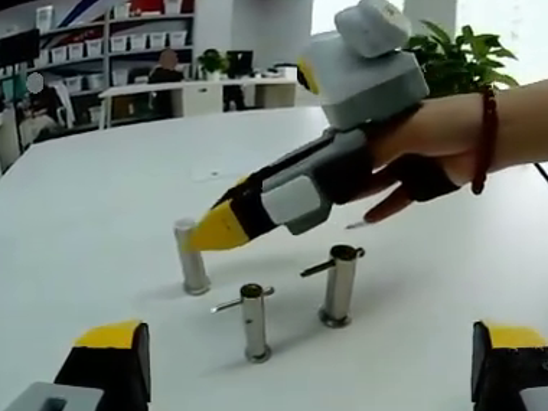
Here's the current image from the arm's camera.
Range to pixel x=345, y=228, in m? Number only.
0.355
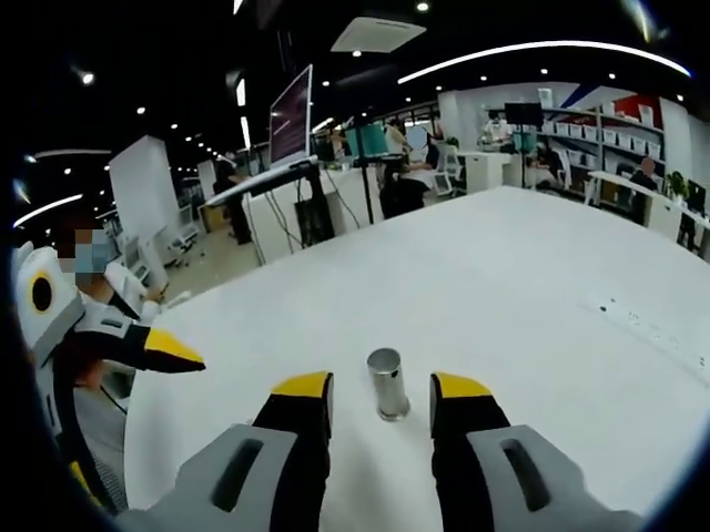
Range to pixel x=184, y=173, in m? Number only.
3.413
